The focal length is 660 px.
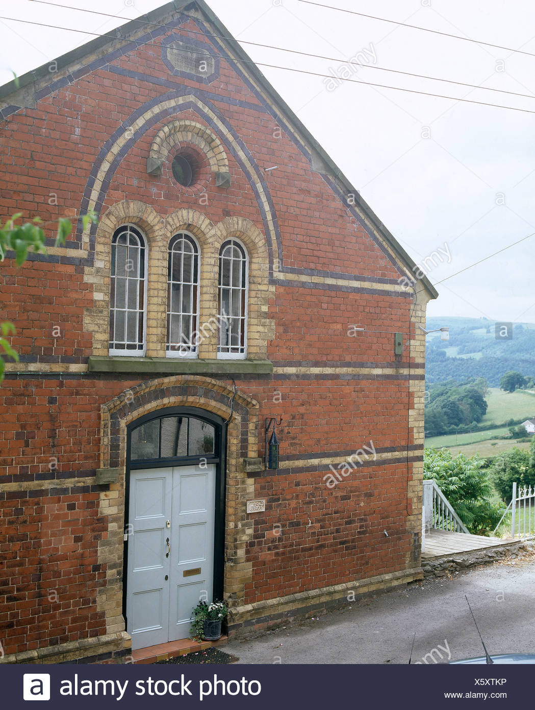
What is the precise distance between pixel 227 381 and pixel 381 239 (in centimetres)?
419

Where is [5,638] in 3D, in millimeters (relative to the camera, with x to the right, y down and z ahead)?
(-3078, 3333, 7707)

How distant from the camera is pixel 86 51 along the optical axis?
8398 millimetres

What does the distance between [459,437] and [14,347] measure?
200 ft

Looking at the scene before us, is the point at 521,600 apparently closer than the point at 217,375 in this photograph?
No

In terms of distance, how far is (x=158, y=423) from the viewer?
9.32 m

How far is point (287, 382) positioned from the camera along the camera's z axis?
10.5 m

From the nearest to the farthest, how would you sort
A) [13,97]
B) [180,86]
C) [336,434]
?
[13,97] < [180,86] < [336,434]

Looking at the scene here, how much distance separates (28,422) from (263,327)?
12.5ft

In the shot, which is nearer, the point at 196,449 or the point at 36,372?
the point at 36,372

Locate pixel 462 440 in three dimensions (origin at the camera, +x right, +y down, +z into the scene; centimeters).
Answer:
(1917, 835, 6444)

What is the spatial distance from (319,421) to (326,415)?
187 millimetres

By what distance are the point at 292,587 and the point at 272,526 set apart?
1.12 m

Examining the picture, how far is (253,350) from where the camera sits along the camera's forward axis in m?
10.1

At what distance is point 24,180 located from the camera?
7.96m

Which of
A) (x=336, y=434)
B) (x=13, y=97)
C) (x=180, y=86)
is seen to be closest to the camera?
(x=13, y=97)

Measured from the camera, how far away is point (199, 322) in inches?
375

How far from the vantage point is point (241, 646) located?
31.1 feet

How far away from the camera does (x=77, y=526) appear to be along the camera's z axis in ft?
27.1

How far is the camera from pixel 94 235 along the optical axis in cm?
844

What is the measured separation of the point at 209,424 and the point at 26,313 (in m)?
3.21

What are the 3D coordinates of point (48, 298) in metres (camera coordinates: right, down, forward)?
(-2.70, -0.70, 8.09)

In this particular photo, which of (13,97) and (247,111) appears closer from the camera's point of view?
(13,97)
